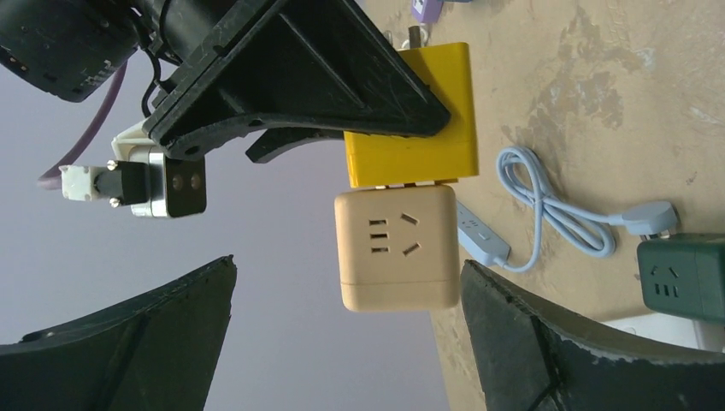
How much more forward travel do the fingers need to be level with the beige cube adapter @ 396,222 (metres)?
0.026
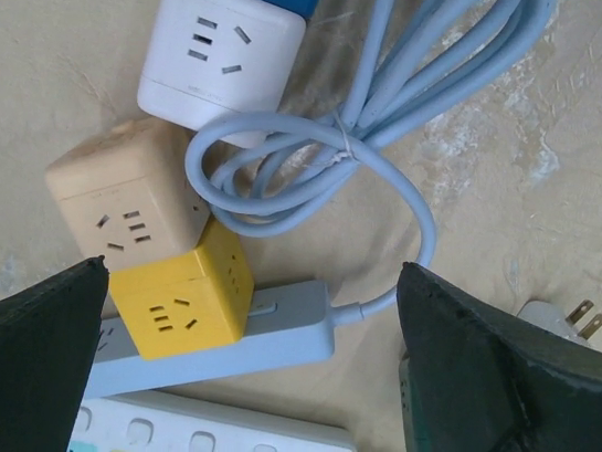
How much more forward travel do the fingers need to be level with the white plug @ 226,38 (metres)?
0.084
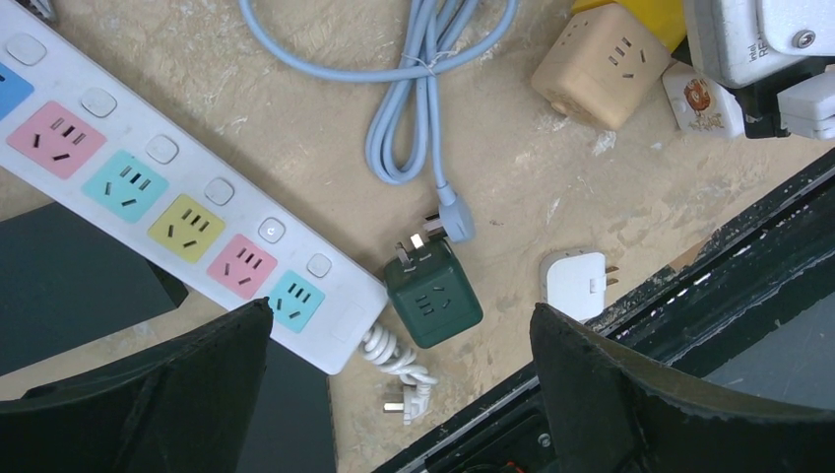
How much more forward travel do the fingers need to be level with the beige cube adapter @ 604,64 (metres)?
0.172
